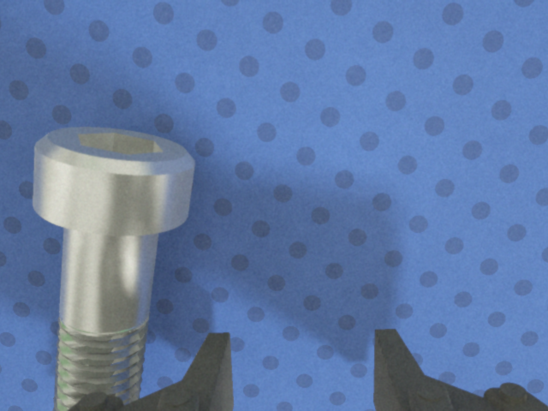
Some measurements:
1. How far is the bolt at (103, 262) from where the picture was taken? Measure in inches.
approx. 3.9 inches
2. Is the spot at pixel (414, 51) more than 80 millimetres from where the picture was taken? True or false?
true
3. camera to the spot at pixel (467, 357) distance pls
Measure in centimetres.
approx. 12.7 centimetres
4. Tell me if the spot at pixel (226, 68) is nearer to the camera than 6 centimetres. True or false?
false
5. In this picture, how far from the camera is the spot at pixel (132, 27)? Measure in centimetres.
approx. 11.0 centimetres
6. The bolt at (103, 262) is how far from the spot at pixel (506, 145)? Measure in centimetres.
approx. 9.3 centimetres
